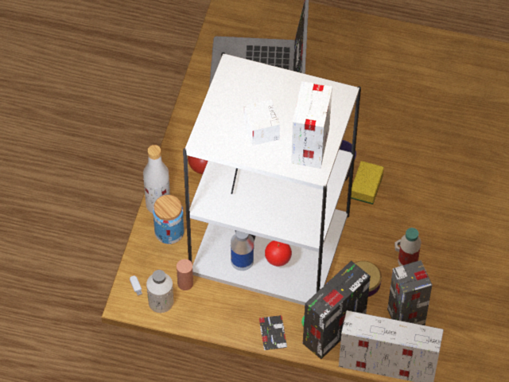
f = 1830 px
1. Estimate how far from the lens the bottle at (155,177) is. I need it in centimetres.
430
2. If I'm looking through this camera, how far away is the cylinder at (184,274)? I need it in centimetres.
425
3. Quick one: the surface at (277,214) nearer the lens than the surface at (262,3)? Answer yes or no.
yes
